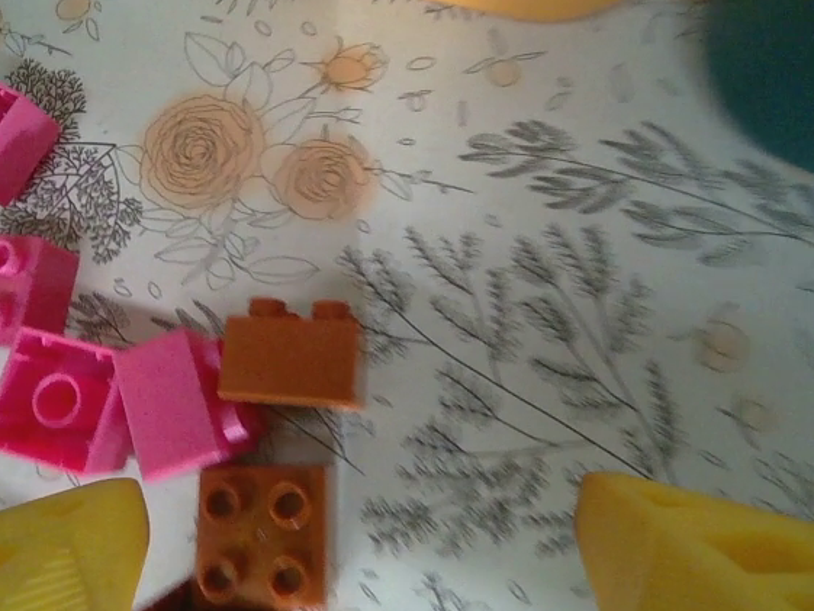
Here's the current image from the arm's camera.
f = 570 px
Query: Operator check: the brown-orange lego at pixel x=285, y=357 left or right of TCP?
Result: Left
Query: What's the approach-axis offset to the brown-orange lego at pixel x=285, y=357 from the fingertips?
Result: About 4.2 centimeters
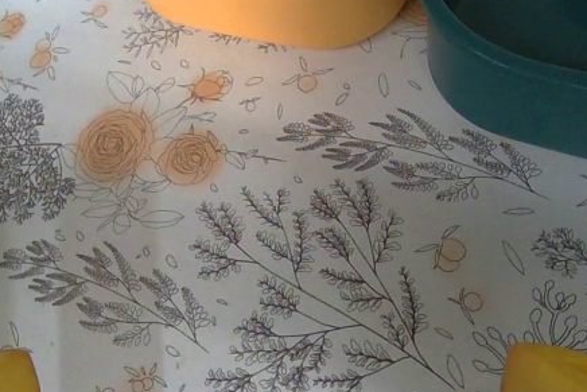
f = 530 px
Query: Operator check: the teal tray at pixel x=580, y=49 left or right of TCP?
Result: Right
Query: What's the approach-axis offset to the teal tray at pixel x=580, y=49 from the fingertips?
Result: About 15.0 centimeters
